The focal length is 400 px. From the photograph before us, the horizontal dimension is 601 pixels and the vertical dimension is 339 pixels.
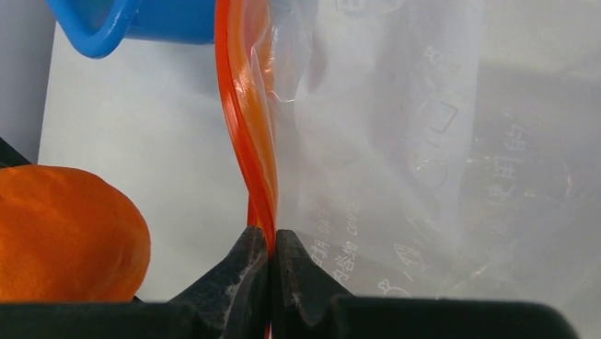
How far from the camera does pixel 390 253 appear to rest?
304 mm

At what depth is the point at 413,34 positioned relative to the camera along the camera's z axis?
29.2 cm

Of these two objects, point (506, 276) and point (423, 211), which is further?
point (423, 211)

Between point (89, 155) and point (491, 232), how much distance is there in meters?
0.47

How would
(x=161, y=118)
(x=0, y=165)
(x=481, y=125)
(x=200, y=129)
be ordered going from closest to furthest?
(x=0, y=165) → (x=481, y=125) → (x=200, y=129) → (x=161, y=118)

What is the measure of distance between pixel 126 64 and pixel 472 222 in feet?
1.33

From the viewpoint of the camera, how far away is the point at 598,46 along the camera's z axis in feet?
0.77

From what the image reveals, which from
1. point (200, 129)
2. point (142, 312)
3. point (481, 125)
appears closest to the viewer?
point (142, 312)

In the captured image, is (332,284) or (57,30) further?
(57,30)

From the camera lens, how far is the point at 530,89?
0.25m

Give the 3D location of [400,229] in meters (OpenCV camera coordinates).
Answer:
(0.074, 0.045, 0.299)

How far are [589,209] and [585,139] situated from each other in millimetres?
40

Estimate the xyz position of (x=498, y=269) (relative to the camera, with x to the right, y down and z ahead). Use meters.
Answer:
(0.130, 0.066, 0.265)

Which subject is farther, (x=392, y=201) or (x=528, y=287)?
(x=392, y=201)

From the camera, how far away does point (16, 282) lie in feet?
0.32

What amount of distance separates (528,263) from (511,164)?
0.06 m

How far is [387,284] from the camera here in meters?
0.30

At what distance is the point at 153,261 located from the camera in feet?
1.45

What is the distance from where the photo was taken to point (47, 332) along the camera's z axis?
0.102 feet

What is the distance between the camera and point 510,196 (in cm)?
26.0

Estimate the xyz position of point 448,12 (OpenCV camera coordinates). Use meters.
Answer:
(0.099, -0.106, 0.277)

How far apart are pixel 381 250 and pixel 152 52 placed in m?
0.32

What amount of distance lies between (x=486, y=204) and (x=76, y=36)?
31.7 centimetres
